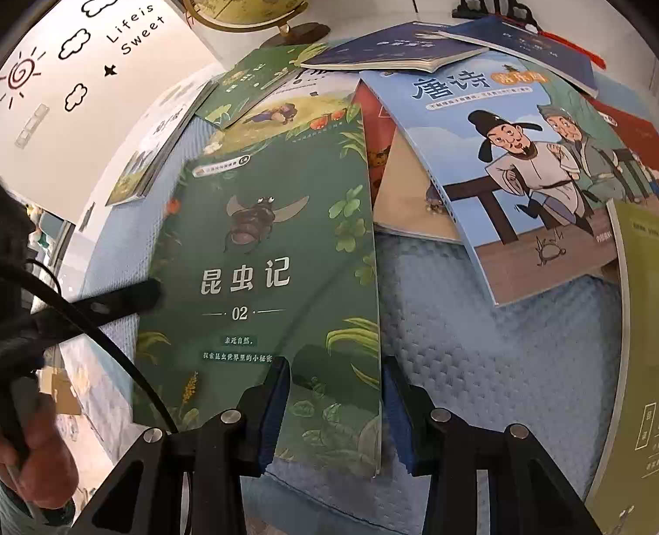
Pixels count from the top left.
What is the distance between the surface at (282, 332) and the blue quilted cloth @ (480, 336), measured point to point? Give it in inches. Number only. 3.9
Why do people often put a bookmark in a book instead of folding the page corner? A bookmark keeps their place without creasing or damaging the page.
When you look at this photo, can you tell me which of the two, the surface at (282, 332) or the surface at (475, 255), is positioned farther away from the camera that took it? surface at (282, 332)
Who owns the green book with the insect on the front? Can't tell from the photo
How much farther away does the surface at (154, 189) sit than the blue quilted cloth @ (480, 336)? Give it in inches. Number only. 6.4
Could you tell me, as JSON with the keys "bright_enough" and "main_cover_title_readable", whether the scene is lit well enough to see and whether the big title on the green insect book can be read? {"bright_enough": true, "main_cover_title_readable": true}
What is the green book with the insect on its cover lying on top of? Other books and blue quilted fabric
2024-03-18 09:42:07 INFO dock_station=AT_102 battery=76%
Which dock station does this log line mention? The log line gives the dock station as AT_102.
